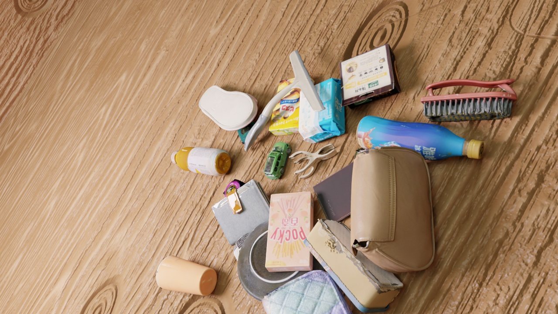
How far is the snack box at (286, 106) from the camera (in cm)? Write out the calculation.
Opposite edges: (286, 79), (283, 135)
Real size ≈ 13.2 cm
Size in pixels = √((286 − 283)² + (135 − 79)²) = 56 px
Focal length ≈ 400 px
Distance = focal length × real size / size in pixels = 400 × 13.2 / 56 = 94.3 cm
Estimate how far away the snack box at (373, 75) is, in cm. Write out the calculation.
Opposite edges: (341, 85), (395, 66)
Real size ≈ 12.1 cm
Size in pixels = √((395 − 341)² + (85 − 66)²) = 57 px
Distance = focal length × real size / size in pixels = 400 × 12.1 / 57 = 84.9 cm
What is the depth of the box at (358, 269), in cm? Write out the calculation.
Opposite edges: (313, 227), (389, 304)
Real size ≈ 18.2 cm
Size in pixels = √((389 − 313)² + (304 − 227)²) = 108 px
Distance = focal length × real size / size in pixels = 400 × 18.2 / 108 = 67.4 cm
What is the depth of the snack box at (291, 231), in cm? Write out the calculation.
Opposite edges: (288, 192), (287, 271)
Real size ≈ 15.2 cm
Size in pixels = √((288 − 287)² + (271 − 192)²) = 79 px
Distance = focal length × real size / size in pixels = 400 × 15.2 / 79 = 77.0 cm
